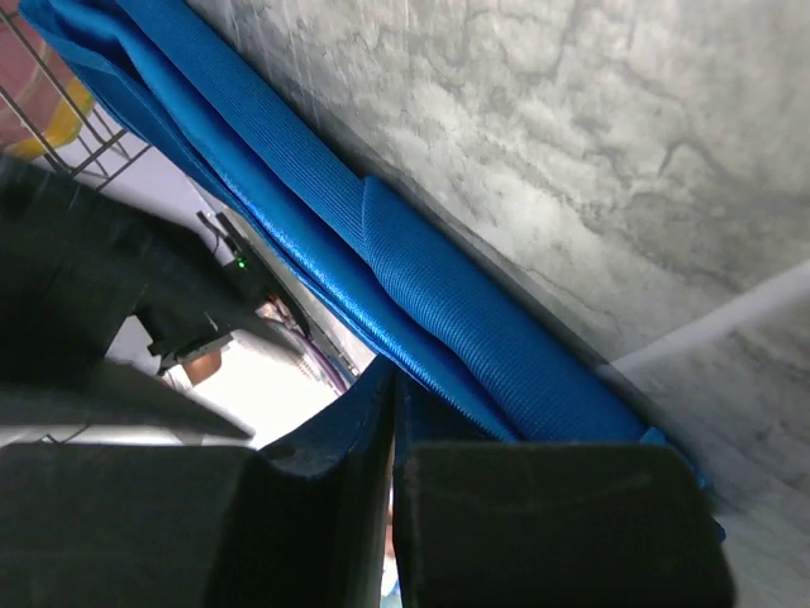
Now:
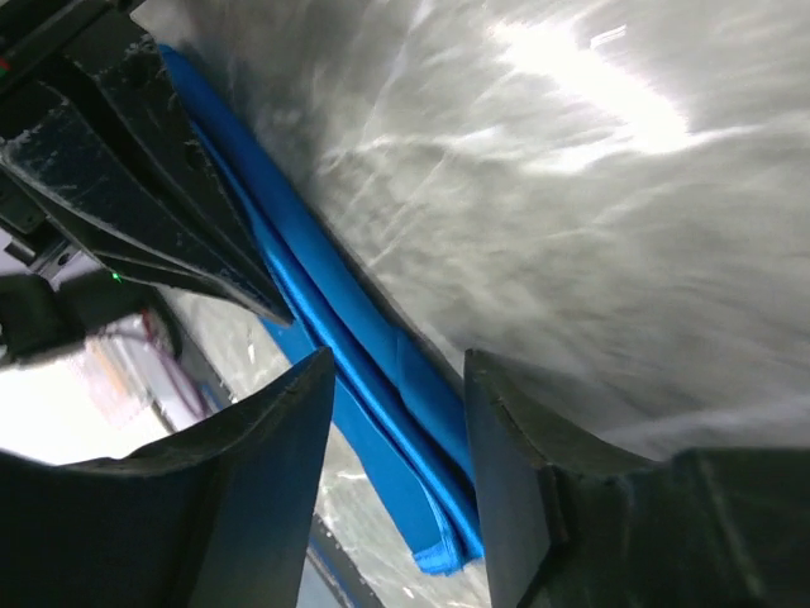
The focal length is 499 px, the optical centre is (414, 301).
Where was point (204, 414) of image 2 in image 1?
[345, 388]
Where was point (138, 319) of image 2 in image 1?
[271, 306]
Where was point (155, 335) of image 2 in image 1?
[287, 318]
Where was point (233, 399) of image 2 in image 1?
[352, 370]
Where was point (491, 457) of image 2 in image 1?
on the gripper
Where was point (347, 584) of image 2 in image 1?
hidden
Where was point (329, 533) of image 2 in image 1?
hidden
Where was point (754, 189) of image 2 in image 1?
out of view
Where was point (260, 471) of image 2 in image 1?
on the gripper
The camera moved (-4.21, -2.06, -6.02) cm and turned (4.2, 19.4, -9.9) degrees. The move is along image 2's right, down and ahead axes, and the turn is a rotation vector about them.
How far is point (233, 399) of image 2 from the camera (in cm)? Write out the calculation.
Match in image 1: (352, 370)
Lens distortion: small
With the camera's turn undone = (352, 370) rotated by (-4.2, -19.4, 9.9) degrees = (148, 389)
Disparity in x = 148 - 233 = -85 px
Pixels from centre = 148 - 414 = -266 px
Depth = (focal length * move right - pixels from centre * move ahead) / disparity = (499 * (-4.21) - (-266) * (-6.02)) / (-85) = (-2100.79 - 1601.32) / (-85) = -3702.11 / (-85) = 43.6 cm
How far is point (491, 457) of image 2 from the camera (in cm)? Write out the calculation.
Match in image 1: it moves with the camera, so can't triangulate
Depth: about 10.5 cm
